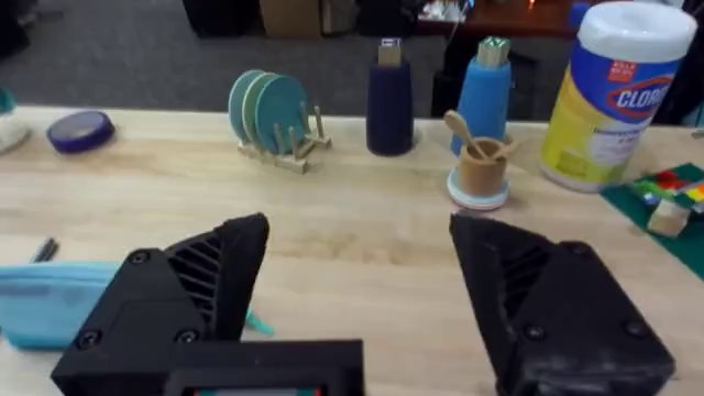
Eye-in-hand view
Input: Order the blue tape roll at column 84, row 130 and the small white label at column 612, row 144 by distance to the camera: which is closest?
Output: Going with the small white label.
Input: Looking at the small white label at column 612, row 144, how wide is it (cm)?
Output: That'd be about 5.3 cm.
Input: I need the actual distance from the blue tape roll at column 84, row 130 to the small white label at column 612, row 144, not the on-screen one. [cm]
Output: That's roughly 79.1 cm.
